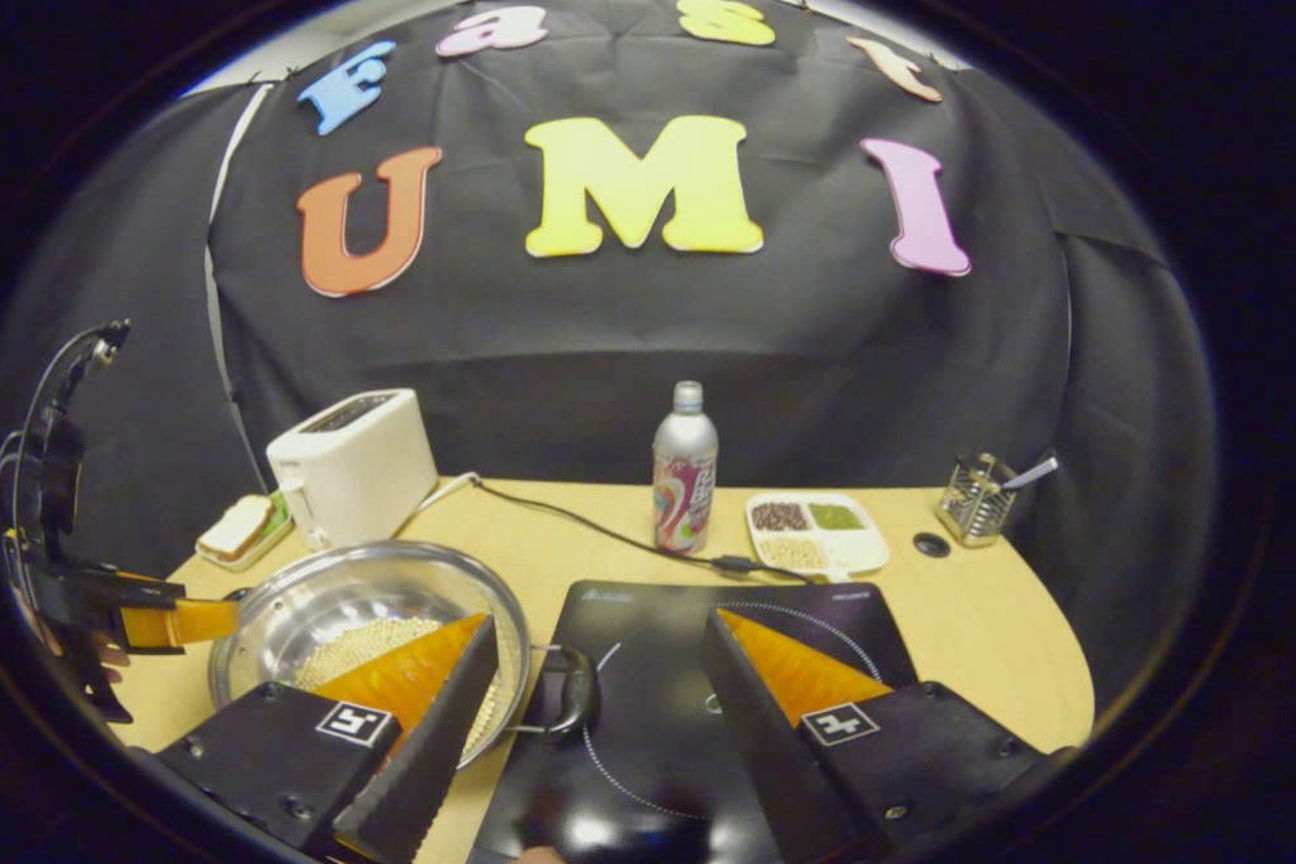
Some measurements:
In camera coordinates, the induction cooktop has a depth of 22 centimetres.
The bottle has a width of 6 centimetres.
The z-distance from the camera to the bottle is 40 centimetres.
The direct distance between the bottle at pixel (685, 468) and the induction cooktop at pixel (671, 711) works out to 25 centimetres.
